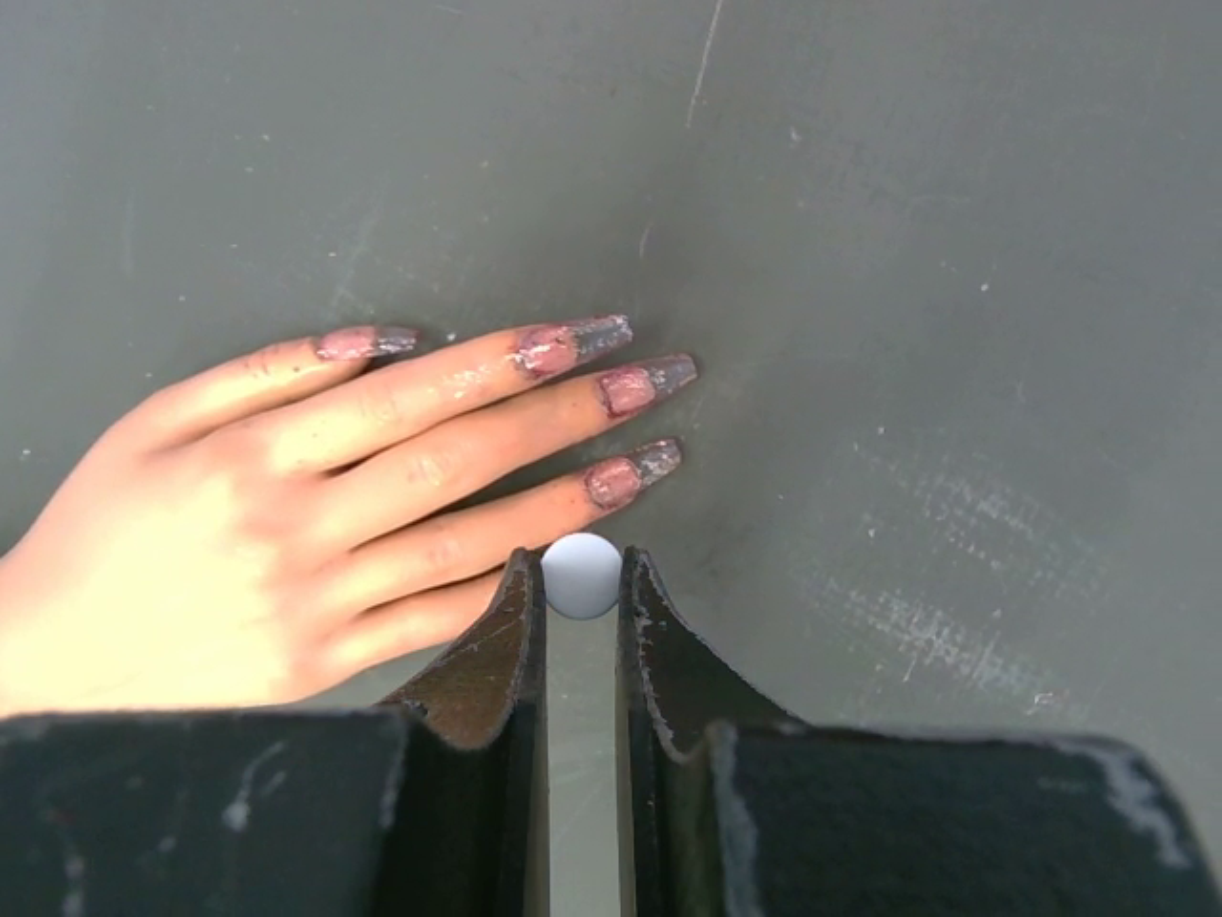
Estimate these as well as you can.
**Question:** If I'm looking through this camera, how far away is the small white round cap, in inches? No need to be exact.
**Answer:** About 5 in

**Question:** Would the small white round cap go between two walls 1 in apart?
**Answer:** Yes

